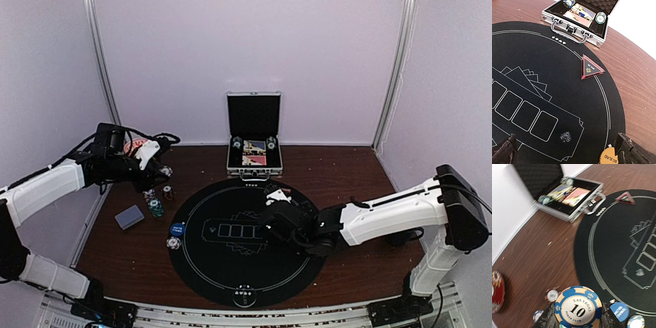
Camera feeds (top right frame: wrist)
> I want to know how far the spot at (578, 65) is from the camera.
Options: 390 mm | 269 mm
269 mm
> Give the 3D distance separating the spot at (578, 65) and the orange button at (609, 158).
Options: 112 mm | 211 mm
211 mm
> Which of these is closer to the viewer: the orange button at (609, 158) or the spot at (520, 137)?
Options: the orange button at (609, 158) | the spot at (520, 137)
the spot at (520, 137)
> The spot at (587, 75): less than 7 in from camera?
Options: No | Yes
No
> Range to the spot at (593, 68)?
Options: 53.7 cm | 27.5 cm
27.5 cm
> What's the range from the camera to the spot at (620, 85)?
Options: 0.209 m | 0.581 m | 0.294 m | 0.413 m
0.294 m
